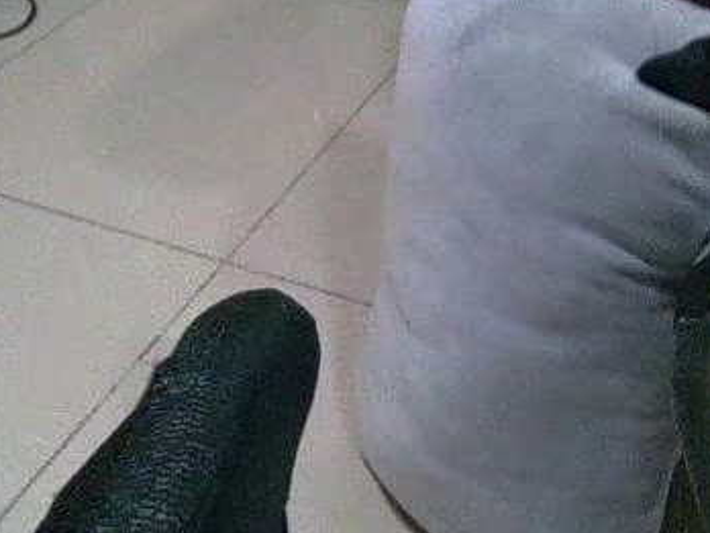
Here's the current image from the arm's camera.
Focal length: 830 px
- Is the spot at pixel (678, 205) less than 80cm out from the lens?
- yes
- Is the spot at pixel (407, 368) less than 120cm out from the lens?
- yes
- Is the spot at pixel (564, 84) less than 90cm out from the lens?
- yes
